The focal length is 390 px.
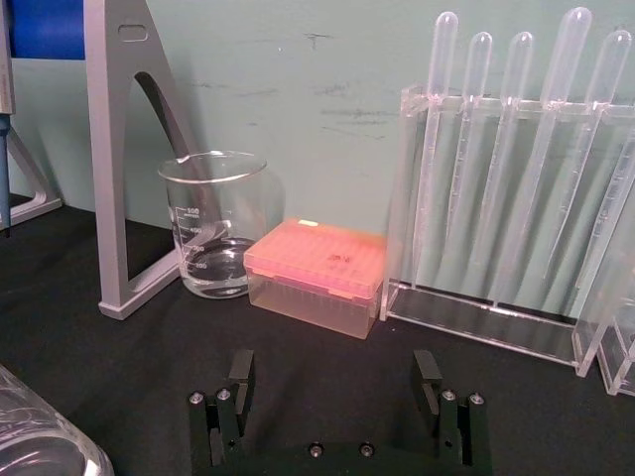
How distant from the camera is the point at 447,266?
36.4 centimetres

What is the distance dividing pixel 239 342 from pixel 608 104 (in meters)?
0.301

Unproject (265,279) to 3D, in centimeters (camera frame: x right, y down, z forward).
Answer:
(-4.3, 3.5, 33.6)

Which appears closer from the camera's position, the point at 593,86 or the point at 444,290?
the point at 593,86

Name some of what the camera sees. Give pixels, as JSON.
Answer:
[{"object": "glass", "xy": [215, 238]}]

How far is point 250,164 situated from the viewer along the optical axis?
37.0 cm

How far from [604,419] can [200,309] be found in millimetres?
310

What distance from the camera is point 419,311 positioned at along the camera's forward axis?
1.134 feet

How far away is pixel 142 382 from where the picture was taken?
0.277m

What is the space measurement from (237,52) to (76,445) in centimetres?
32.6

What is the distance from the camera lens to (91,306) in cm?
35.4

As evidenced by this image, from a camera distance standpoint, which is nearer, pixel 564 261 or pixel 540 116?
pixel 540 116

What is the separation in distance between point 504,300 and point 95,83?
383 millimetres

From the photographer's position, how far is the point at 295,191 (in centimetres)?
40.0

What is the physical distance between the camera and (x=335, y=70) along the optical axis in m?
0.331

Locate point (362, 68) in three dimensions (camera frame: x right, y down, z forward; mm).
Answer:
(39, -140, 322)

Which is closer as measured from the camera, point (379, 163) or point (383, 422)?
point (383, 422)

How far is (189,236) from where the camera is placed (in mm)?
335
